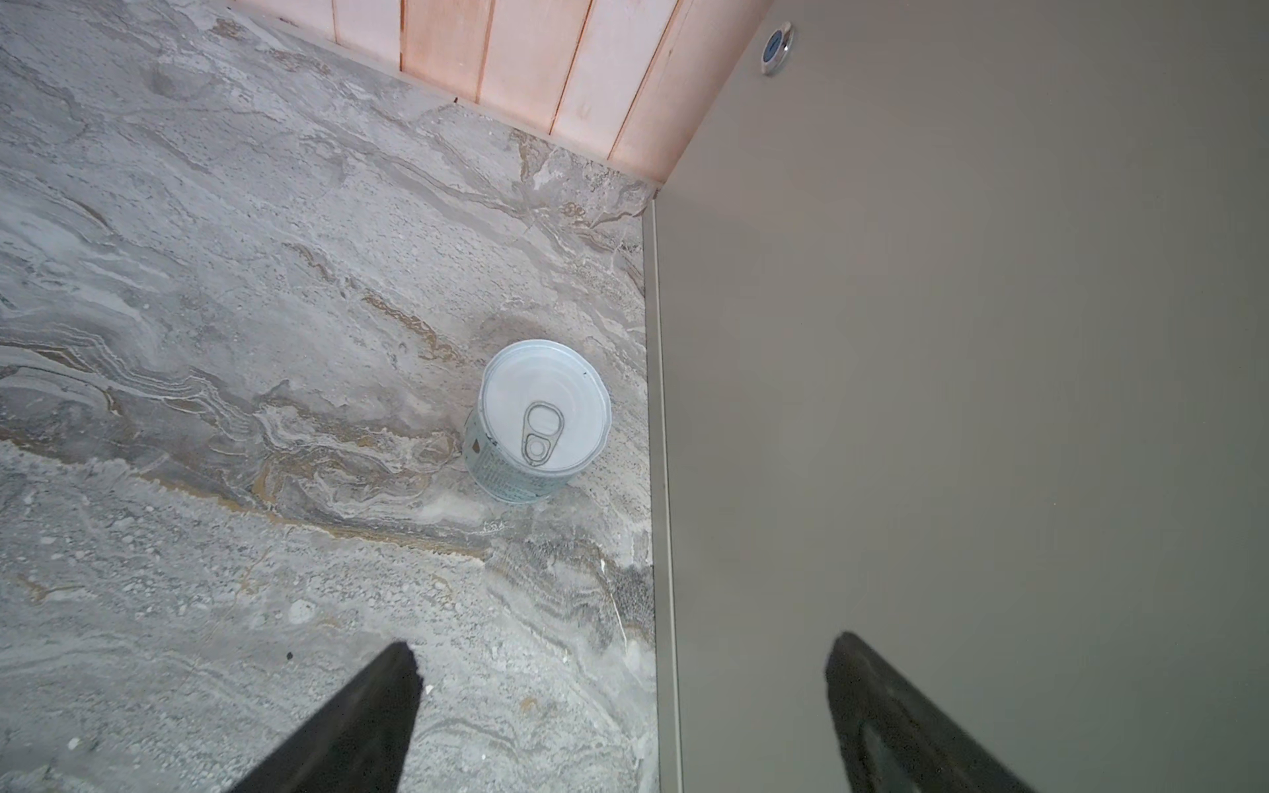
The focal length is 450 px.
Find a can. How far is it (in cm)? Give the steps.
Position in the image: (539, 422)
Edges: (511, 503), (565, 346)
Size in the image = √((565 - 511)² + (503 - 346)²) = 166 px
Actual size ≈ 9.2 cm
Depth = focal length × actual size / size in the image = 450 × 9.2 / 166 = 24.9 cm
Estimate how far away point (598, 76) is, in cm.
40.7
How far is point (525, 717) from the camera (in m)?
0.236
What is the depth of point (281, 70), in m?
0.321
